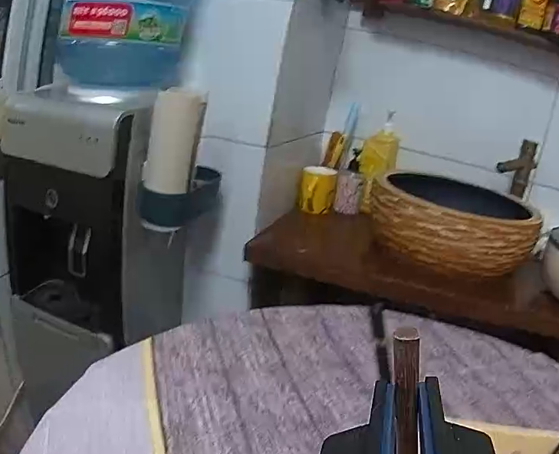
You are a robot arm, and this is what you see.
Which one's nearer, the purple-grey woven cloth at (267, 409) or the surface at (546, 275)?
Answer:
the purple-grey woven cloth at (267, 409)
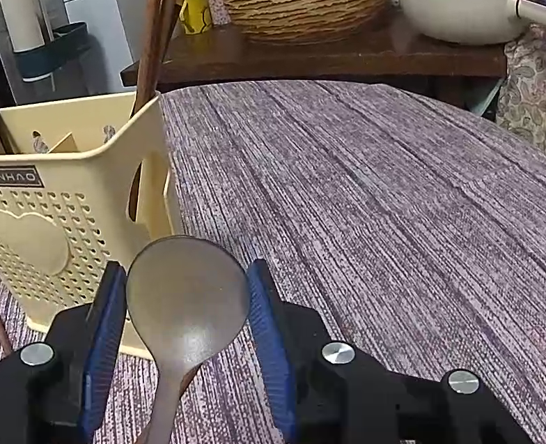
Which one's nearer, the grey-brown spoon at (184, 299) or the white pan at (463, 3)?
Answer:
the grey-brown spoon
